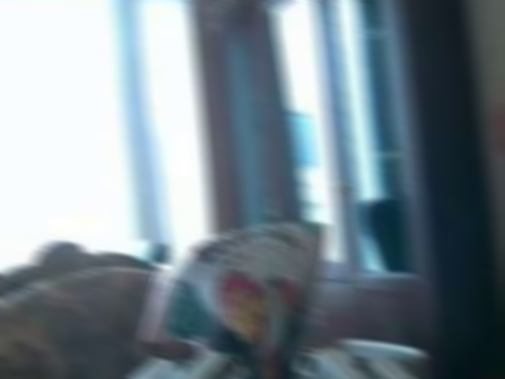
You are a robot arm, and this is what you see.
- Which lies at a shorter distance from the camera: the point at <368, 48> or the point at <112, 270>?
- the point at <112, 270>
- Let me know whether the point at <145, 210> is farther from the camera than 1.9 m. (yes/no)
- yes
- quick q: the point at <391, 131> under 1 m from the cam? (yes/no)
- no
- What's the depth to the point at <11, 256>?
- roughly 3.08 m
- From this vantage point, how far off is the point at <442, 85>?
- roughly 2.44 m
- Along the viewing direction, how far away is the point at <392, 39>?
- roughly 2.39 m
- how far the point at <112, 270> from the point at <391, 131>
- roughly 1.45 m
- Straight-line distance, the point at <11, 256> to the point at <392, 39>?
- roughly 2.16 m
